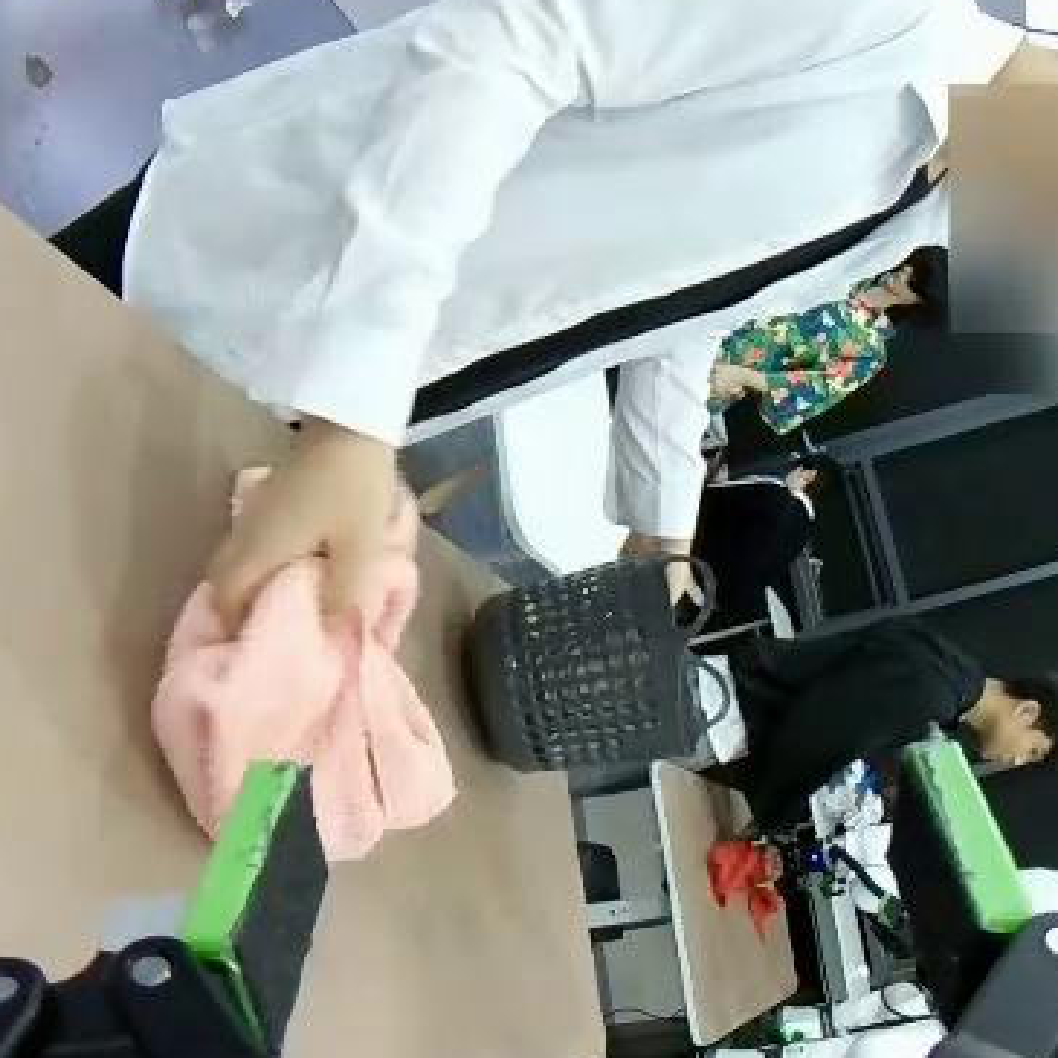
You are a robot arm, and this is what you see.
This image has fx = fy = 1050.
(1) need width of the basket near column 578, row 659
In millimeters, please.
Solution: Around 218 mm, I'd say.
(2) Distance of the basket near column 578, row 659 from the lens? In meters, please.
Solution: Maybe 0.976 m.
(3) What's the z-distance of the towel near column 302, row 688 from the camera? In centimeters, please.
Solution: The depth is 59.7 cm.
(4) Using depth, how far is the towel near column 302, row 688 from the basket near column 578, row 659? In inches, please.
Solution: Estimated: 16.2 in.
